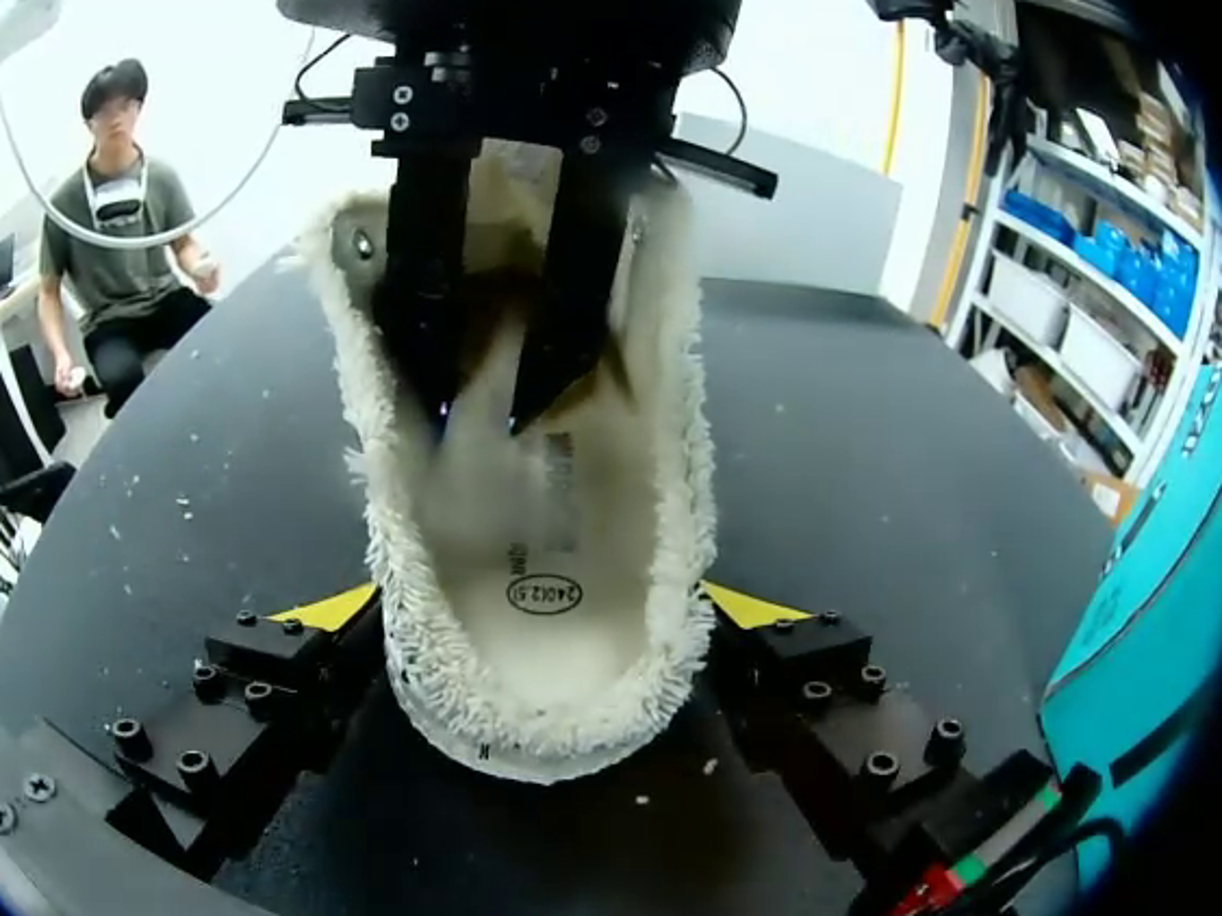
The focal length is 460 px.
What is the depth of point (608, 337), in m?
0.139
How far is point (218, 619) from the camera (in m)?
0.105
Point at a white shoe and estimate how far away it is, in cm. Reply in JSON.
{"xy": [537, 561], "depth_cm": 11.6}
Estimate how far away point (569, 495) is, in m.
0.130
